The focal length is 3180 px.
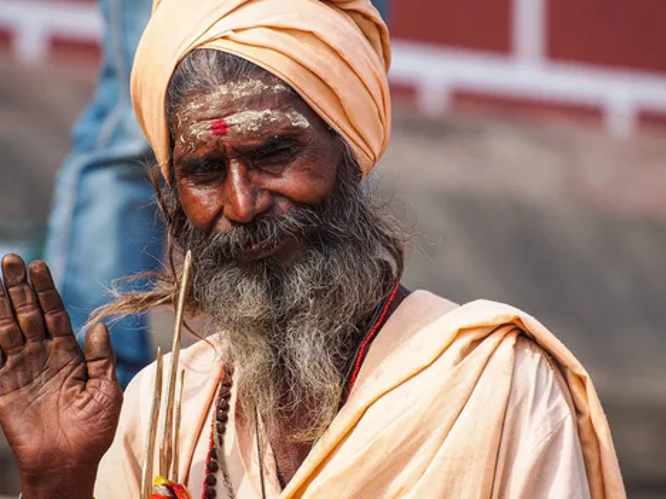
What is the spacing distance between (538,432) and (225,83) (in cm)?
116

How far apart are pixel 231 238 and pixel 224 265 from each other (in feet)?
0.44

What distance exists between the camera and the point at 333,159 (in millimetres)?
6648

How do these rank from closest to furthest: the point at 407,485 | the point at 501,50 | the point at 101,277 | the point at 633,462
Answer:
the point at 407,485, the point at 101,277, the point at 633,462, the point at 501,50

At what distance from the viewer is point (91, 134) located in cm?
891

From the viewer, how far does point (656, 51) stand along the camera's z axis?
49.8 feet

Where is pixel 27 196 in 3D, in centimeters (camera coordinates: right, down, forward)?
(-122, -21, 1270)

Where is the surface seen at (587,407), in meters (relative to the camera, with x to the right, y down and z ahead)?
(0.48, 0.30, 5.96)

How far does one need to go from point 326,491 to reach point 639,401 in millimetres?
7423

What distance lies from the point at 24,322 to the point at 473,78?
341 inches

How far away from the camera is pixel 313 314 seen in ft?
21.4

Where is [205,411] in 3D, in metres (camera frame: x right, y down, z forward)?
(-0.27, 0.34, 6.76)

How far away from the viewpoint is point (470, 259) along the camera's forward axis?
14153 mm

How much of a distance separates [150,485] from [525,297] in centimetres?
817

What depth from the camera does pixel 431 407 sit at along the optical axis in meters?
5.92

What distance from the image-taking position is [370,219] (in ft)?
22.6

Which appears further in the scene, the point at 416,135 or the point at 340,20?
the point at 416,135

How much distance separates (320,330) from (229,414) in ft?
1.13

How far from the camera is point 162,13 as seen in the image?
21.9 feet

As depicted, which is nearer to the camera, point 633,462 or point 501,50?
point 633,462

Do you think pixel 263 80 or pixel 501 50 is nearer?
pixel 263 80

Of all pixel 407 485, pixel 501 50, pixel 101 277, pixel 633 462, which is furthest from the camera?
pixel 501 50

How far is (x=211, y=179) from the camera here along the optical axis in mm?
6588
